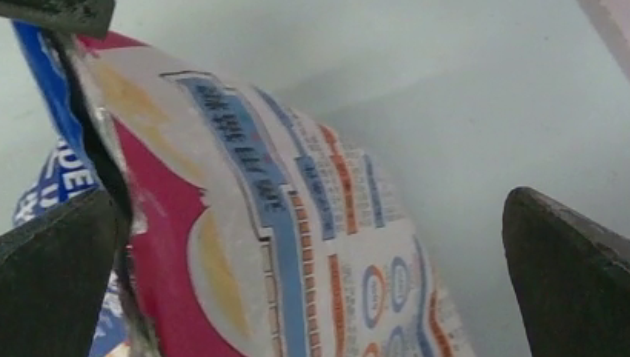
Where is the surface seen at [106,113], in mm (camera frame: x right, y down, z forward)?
(-51, -16, 159)

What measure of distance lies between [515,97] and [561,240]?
1.349 ft

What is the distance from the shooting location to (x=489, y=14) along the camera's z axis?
52.4cm

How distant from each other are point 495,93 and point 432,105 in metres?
0.052

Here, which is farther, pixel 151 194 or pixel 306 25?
pixel 306 25

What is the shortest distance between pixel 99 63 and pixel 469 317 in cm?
35.0

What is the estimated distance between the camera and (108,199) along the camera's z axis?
0.148m

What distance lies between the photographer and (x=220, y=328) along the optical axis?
0.171 meters

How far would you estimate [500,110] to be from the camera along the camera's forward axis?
1.641ft

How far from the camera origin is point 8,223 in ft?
1.424

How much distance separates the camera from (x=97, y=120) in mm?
158

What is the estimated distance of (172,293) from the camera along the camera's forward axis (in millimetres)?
159

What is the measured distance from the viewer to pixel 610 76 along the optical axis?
1.712ft

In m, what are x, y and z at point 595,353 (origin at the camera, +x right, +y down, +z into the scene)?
(0.043, 0.027, 0.104)

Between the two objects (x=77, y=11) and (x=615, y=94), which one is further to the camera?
(x=615, y=94)

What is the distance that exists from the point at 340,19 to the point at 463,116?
0.120 m

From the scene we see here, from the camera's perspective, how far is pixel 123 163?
0.157 meters

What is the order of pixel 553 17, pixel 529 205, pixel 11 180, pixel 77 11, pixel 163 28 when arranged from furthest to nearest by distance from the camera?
pixel 553 17, pixel 163 28, pixel 11 180, pixel 77 11, pixel 529 205

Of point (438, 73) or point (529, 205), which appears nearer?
point (529, 205)

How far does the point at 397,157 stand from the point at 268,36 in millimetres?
133

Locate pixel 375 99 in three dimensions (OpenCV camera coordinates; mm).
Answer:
(45, -60, 490)

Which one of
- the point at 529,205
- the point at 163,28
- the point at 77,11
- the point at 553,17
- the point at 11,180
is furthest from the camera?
the point at 553,17

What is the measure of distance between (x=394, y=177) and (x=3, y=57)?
29.3 centimetres
